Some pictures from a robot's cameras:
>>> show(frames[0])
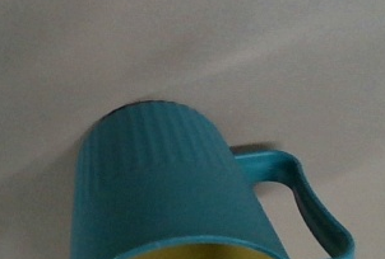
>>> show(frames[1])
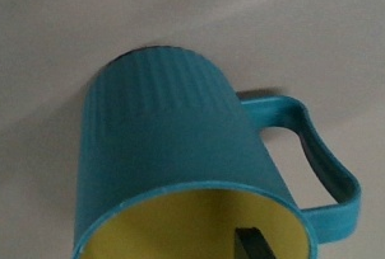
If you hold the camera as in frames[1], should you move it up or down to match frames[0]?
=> Up.
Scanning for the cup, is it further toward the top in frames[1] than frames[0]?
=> Yes.
